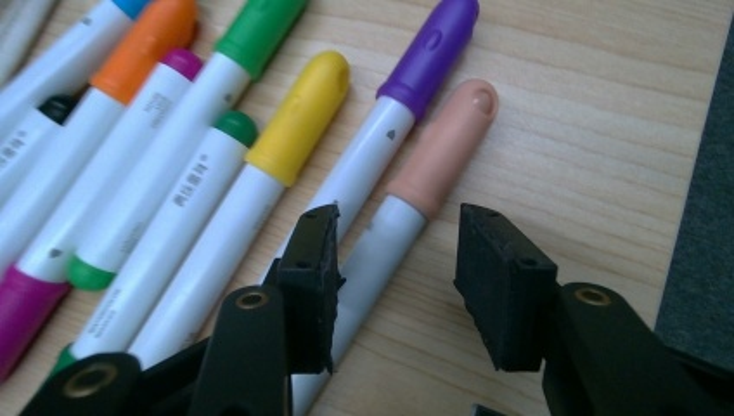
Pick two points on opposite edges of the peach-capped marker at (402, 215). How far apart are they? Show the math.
Real size: about 1.4 cm
Opposite edges: (383, 203), (421, 228)
Size in the image = sqrt((421 - 383)^2 + (228 - 203)^2) = 45 px
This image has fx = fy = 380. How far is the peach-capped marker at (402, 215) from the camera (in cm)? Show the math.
Distance = focal length * real size / size in the image = 380 * 1.4 / 45 = 11.8 cm
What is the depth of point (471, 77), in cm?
13.4
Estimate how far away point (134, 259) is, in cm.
11.8
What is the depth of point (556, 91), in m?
0.130
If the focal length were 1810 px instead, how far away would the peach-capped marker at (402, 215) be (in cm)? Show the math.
Distance = focal length * real size / size in the image = 1810 * 1.4 / 45 = 56.3 cm
